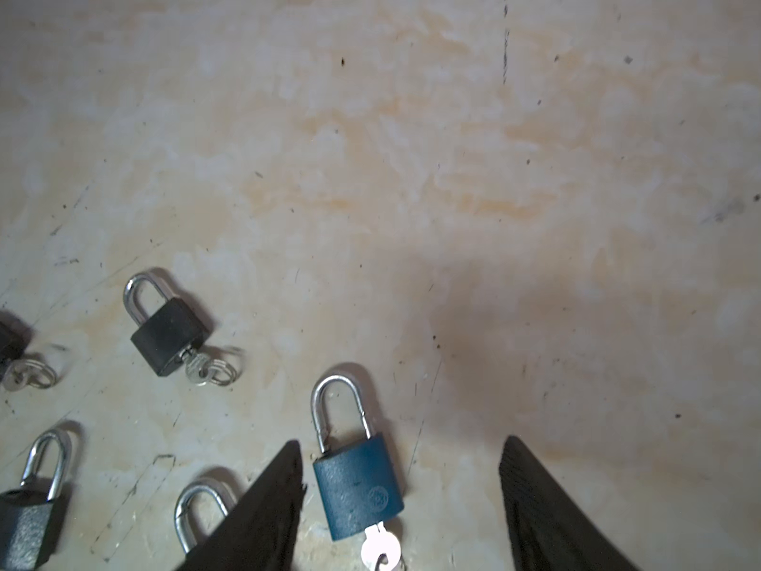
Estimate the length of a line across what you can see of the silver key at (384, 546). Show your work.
Physical size ≈ 2.0 cm
Edges: (361, 546), (400, 546)
Apparent size = 400 - 361 = 39 px
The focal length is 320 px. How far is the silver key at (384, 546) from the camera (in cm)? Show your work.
Depth = focal length · physical size / apparent size = 320 · 2.0 / 39 = 16.4 cm
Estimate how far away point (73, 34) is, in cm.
24.1
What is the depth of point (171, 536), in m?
0.167
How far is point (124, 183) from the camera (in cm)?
21.2
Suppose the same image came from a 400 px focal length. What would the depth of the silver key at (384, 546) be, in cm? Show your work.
Depth = focal length · physical size / apparent size = 400 · 2.0 / 39 = 20.5 cm
